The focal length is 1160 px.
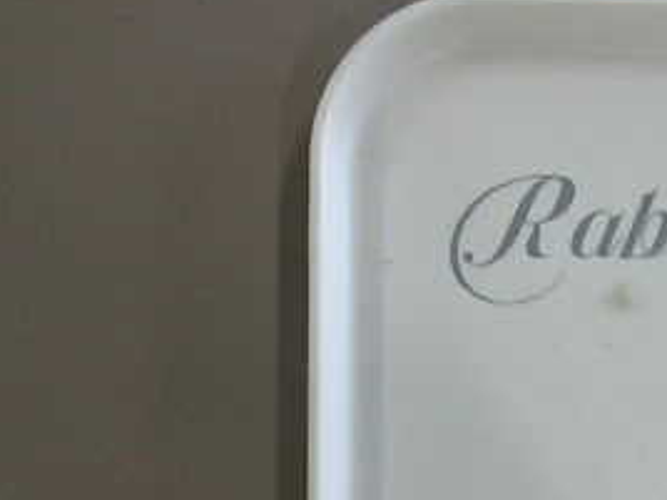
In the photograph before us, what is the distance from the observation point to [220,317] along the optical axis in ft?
0.80

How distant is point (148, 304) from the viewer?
243 millimetres

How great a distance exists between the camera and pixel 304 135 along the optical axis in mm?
248

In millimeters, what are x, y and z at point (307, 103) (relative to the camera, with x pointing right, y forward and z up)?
(-5, 249, 31)

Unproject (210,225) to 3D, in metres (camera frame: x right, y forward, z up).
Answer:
(-0.026, 0.245, 0.005)

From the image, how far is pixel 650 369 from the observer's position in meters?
0.24

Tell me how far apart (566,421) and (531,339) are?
0.061 ft

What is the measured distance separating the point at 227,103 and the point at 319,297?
4.8 centimetres

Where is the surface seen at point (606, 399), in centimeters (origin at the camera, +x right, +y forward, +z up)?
(5.7, 24.0, -3.1)

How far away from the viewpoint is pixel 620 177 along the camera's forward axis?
246 mm

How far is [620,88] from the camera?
24.8 centimetres

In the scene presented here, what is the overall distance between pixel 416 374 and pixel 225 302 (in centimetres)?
4.3

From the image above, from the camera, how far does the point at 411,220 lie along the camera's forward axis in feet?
0.80

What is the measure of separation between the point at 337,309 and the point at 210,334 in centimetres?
2.7

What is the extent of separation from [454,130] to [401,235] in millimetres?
25

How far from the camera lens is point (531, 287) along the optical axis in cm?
24.3

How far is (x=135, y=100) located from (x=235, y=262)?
0.131 feet

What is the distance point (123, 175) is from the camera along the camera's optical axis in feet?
0.81
